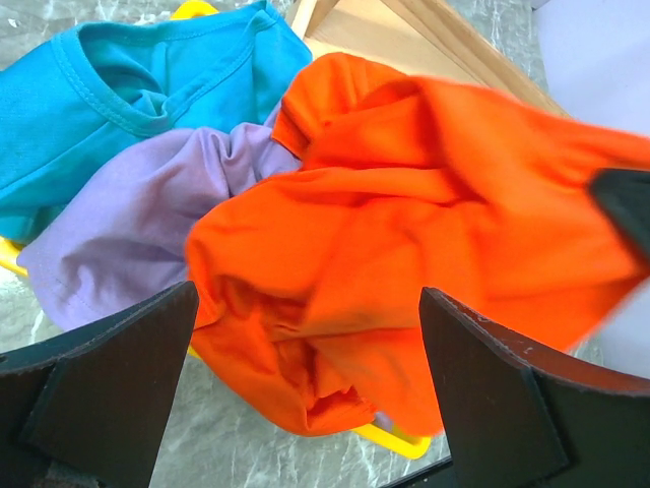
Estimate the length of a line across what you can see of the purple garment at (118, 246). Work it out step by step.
Real size ≈ 17.7 cm
Opposite edges: (48, 315), (246, 123)
Size in the image = √((246 - 48)² + (315 - 123)²) = 276 px
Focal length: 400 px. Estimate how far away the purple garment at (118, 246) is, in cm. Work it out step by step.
Distance from the camera = focal length · real size / size in the image = 400 · 17.7 / 276 = 25.7 cm
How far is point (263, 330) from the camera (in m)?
0.25
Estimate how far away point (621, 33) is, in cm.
65.3
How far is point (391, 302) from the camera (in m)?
0.20
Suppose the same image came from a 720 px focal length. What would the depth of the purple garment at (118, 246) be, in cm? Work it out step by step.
Distance from the camera = focal length · real size / size in the image = 720 · 17.7 / 276 = 46.2 cm
